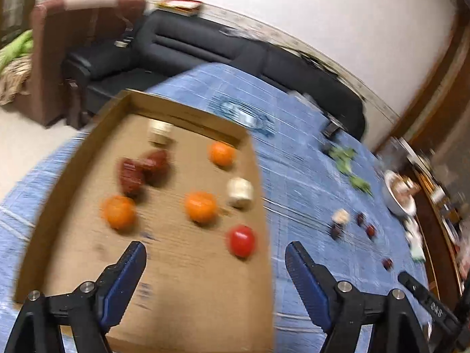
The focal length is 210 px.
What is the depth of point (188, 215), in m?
0.216
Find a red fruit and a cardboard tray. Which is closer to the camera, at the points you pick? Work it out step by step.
Red fruit: at (240, 237), depth ≈ 19.8 cm
Cardboard tray: at (201, 306), depth ≈ 16.2 cm
Depths: 16.2 < 19.8
Answer: cardboard tray
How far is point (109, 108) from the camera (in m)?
0.225
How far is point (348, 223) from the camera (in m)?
0.325
